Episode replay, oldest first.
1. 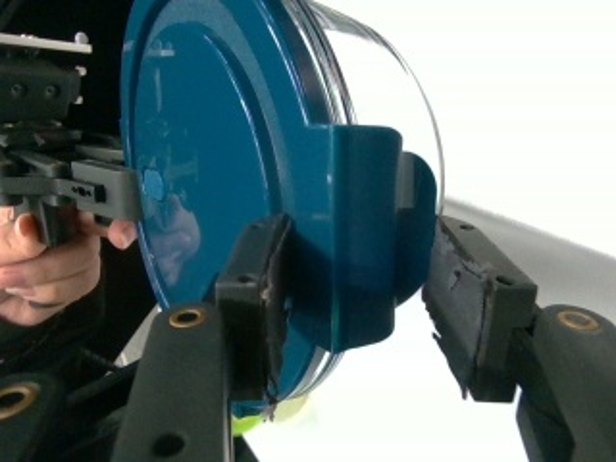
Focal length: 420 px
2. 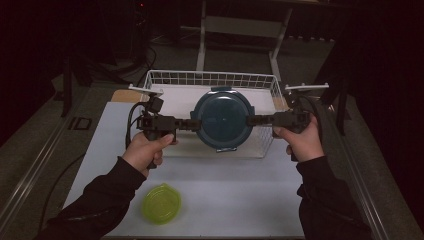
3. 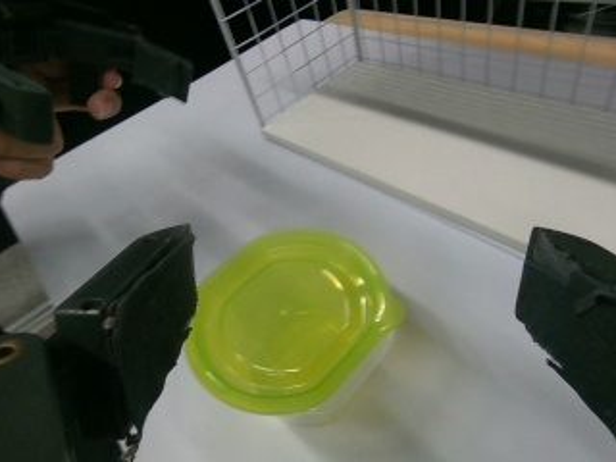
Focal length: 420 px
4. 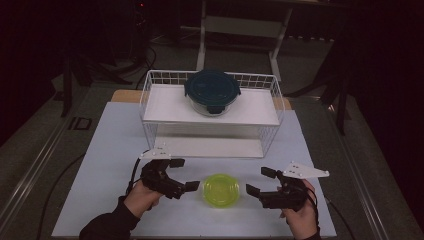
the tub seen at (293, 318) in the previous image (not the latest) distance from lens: 0.208 metres
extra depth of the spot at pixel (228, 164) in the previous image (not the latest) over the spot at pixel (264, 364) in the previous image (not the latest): 0.234 metres
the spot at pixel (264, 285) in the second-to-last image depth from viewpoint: 0.228 metres
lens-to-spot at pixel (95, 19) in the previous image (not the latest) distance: 0.240 metres
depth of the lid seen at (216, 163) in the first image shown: 0.139 metres
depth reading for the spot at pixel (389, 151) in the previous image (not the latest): 0.356 metres
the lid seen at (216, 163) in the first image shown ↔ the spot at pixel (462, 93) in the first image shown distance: 0.383 metres
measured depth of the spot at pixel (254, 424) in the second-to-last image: 0.235 metres
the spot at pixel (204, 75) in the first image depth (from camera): 0.131 metres
